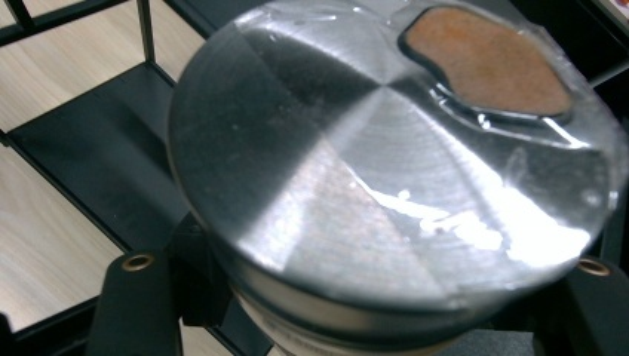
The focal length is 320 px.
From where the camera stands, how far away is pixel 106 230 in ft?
1.27

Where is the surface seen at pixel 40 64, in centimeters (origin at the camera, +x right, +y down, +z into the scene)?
(-36.9, -15.5, 43.4)

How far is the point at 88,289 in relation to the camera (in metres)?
0.37

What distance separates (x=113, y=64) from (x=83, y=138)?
0.13 meters

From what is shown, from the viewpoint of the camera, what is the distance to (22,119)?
402 millimetres

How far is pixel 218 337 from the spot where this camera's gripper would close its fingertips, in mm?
347

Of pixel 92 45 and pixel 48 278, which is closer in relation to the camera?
pixel 48 278

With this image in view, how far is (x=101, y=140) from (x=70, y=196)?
0.08 metres

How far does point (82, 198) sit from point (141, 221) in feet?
0.24

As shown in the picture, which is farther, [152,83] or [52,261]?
[152,83]

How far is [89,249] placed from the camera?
382 millimetres

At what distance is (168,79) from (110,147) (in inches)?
5.32

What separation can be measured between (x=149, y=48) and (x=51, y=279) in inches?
12.88

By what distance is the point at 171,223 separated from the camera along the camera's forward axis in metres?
0.41

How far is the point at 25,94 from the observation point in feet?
1.35

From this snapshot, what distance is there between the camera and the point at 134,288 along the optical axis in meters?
0.07

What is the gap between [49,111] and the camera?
411 millimetres

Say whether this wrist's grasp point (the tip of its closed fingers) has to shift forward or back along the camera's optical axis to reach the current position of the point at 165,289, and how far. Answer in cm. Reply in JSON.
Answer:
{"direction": "back", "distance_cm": 4.5}

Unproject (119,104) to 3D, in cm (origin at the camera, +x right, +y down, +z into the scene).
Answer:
(-27.0, -10.4, 44.6)

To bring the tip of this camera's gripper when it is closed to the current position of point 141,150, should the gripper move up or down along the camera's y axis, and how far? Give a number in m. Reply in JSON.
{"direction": "up", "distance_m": 0.046}

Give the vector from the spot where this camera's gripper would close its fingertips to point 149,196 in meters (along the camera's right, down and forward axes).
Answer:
(-0.220, 0.014, 0.301)

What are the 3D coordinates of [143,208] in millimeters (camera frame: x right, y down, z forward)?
(-215, 37, 407)

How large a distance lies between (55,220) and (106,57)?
9.70 inches

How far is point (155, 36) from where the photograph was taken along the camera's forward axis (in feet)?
1.66

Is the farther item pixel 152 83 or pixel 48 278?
pixel 152 83
